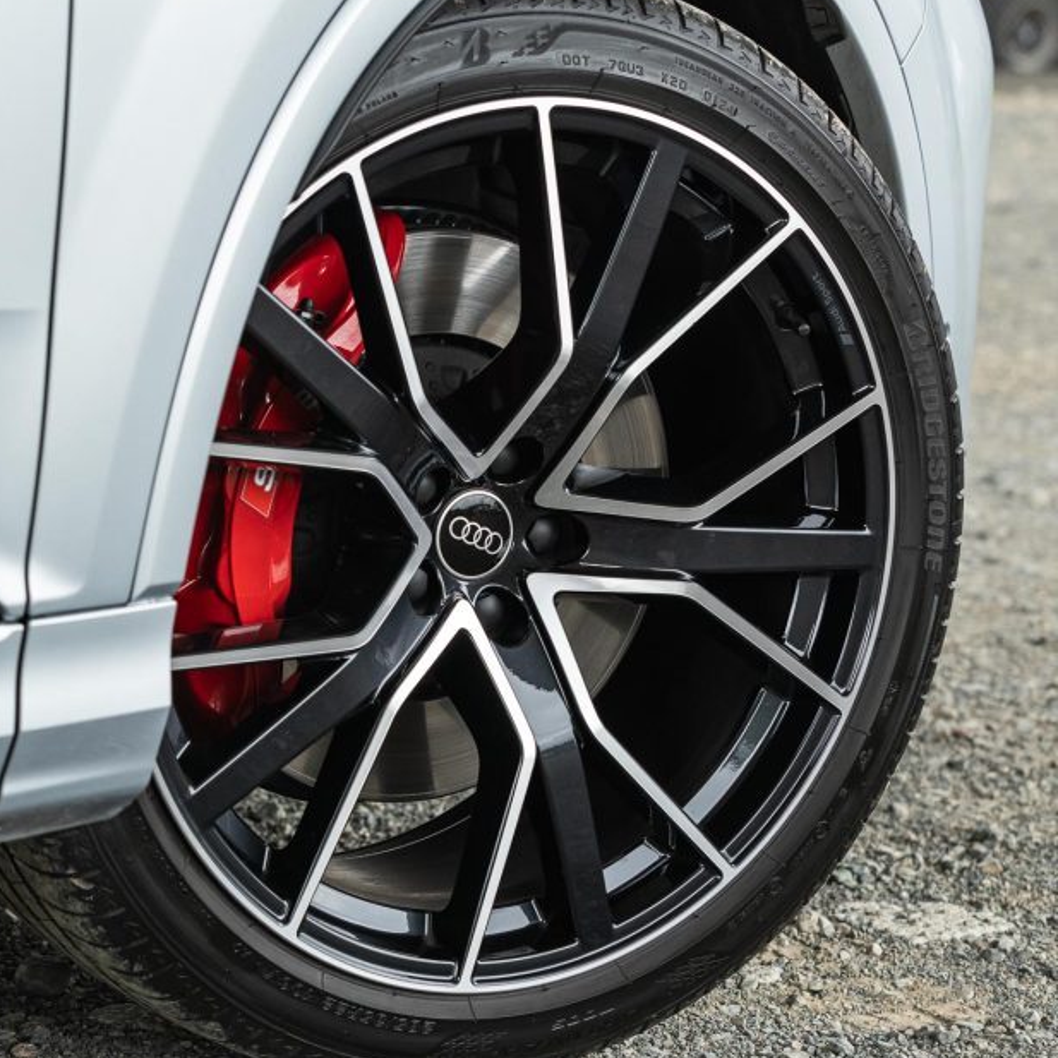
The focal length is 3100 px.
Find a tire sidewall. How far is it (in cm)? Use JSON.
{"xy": [885, 676], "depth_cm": 213.5}
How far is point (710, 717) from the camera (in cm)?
218.7
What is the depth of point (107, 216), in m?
1.743
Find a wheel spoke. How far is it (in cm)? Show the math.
Position in the image: (537, 326)
Opposite edges: (480, 474), (547, 105)
Size in the image = sqrt((547 - 480)**2 + (474 - 105)**2) = 375 px
Actual size ~ 24.2 cm
Distance = focal length * actual size / size in the image = 3100 * 24.2 / 375 = 200.1 cm
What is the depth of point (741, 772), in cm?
215.2
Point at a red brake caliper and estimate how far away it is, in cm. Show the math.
Position in the image: (263, 496)
Opposite edges: (199, 733), (330, 237)
Size in the image = sqrt((330 - 199)**2 + (733 - 237)**2) = 513 px
Actual size ~ 33.7 cm
Distance = focal length * actual size / size in the image = 3100 * 33.7 / 513 = 203.6 cm
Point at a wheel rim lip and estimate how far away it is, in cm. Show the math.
Position in the image: (575, 501)
Opposite edges: (477, 993), (681, 122)
Size in the image = sqrt((681 - 477)**2 + (993 - 122)**2) = 895 px
Actual size ~ 58.9 cm
Distance = focal length * actual size / size in the image = 3100 * 58.9 / 895 = 204.0 cm
